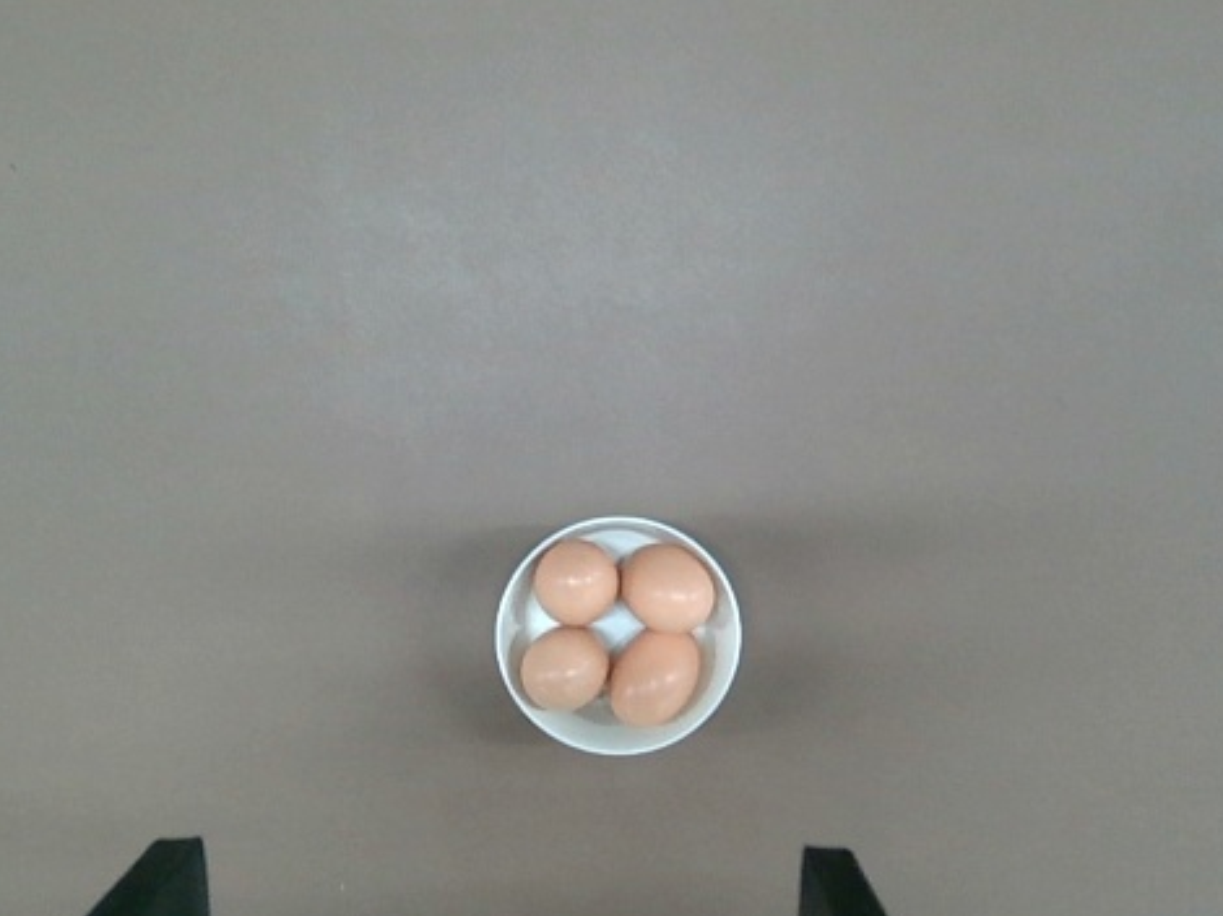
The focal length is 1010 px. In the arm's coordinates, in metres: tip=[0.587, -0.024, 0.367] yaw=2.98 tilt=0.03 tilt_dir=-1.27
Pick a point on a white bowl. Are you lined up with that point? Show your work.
White bowl: at (586, 729)
Spot straight below the gripper: (558, 564)
Offset right in the image ≈ 0.012 m
Offset up in the image ≈ -0.088 m
Image right, in the arm's axes = (cos(yaw), sin(yaw)) = (cos(2.98), sin(2.98)) = (-0.987, 0.161)
Image up, in the arm's axes = (-sin(yaw), cos(yaw)) = (-0.161, -0.987)
Move = offset right × image right + offset up × image up = 0.012 × (-0.987, 0.161) + (-0.088) × (-0.161, -0.987) = (0.002, 0.089) m
Target = tip + move = (0.587, -0.024) + (0.002, 0.089) = (0.589, 0.065) m
Distance to move = √(0.002² + 0.089²) = 0.089 m
Lined up (within 0.02 m)? 0.089 ≥ 0.02, so no
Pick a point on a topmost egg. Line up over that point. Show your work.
Topmost egg: at (576, 581)
Spot straight below the gripper: (558, 564)
Offset right in the image ≈ 0.009 m
Offset up in the image ≈ -0.009 m
Image right, in the arm's axes = (cos(yaw), sin(yaw)) = (cos(2.98), sin(2.98)) = (-0.987, 0.161)
Image up, in the arm's axes = (-sin(yaw), cos(yaw)) = (-0.161, -0.987)
Move = offset right × image right + offset up × image up = 0.009 × (-0.987, 0.161) + (-0.009) × (-0.161, -0.987) = (-0.007, 0.010) m
Target = tip + move = (0.587, -0.024) + (-0.007, 0.010) = (0.580, -0.014) m
Distance to move = √((-0.007)² + 0.010²) = 0.012 m
Lined up to begin with (within 0.02 m)? 0.012 < 0.02, so yes
